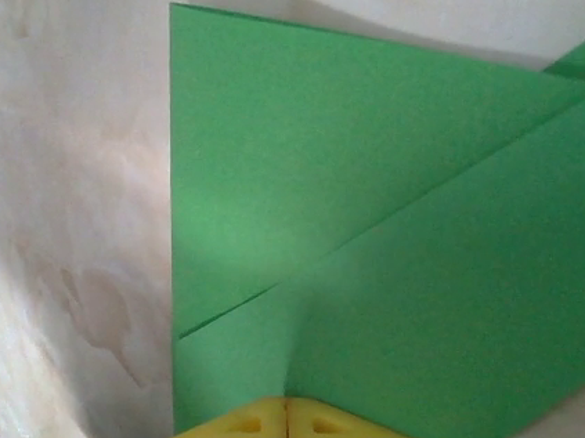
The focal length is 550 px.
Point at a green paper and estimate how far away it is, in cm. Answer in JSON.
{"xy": [463, 315], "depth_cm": 6.5}
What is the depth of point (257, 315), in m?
0.092
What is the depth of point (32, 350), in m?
0.201
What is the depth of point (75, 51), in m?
0.122
